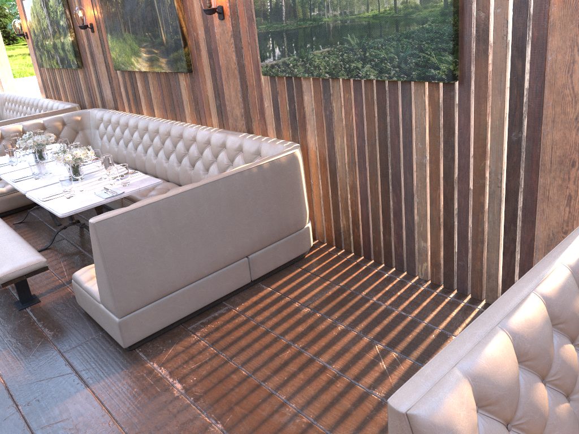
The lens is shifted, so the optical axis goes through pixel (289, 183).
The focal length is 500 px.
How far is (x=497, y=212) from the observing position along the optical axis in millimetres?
2829

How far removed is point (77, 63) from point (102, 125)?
1.12m

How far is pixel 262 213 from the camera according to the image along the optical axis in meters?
3.45

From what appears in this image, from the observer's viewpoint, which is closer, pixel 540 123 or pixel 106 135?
pixel 540 123

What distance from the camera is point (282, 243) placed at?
11.9ft

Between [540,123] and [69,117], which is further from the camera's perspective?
[69,117]

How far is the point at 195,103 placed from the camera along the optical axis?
4.89 metres

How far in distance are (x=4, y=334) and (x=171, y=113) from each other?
9.03 feet

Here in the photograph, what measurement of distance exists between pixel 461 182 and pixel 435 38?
0.84m

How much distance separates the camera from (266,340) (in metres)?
2.94

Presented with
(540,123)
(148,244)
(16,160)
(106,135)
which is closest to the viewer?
(540,123)

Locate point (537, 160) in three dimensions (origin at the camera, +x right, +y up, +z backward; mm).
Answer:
(1275, 116, -2572)

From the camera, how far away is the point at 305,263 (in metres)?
3.78

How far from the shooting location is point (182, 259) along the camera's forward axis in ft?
10.1

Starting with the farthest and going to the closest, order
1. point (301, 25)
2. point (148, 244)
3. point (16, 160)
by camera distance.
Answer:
1. point (16, 160)
2. point (301, 25)
3. point (148, 244)

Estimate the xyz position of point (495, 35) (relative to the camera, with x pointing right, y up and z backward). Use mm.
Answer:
(1046, 752, -2540)

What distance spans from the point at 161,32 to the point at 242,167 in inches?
86.9

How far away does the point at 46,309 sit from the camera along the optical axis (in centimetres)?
354

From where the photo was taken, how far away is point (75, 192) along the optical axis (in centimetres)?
380

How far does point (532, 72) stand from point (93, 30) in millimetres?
5304

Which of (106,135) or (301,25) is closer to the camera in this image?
(301,25)

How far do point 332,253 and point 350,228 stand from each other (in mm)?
262

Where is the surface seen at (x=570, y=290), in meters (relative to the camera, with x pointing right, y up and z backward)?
(0.96, -0.37, -1.71)
